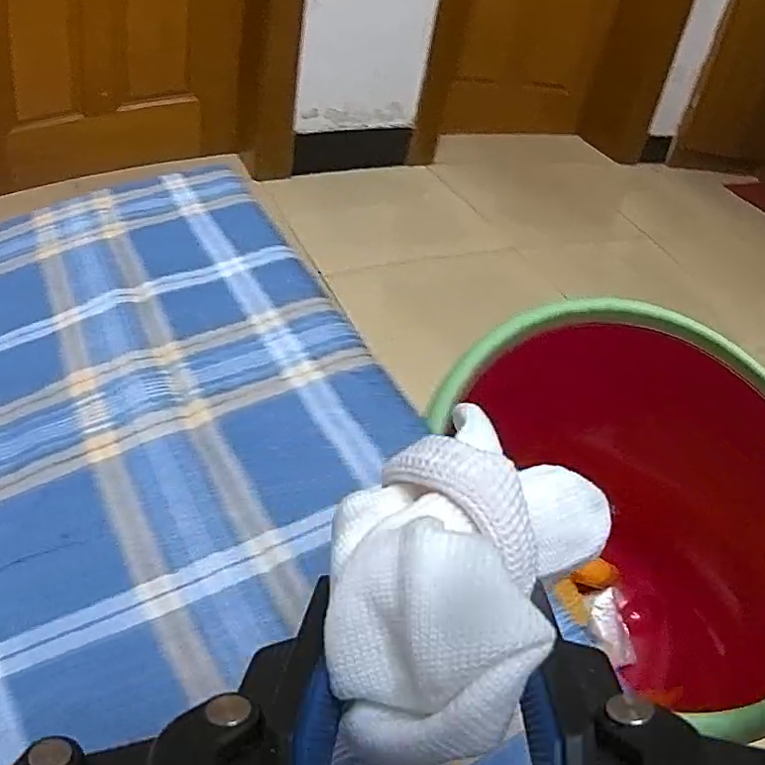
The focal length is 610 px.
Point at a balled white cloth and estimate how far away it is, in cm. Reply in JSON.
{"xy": [436, 635], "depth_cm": 8.6}
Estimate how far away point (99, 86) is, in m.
1.213
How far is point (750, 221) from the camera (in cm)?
197.6
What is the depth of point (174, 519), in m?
0.191
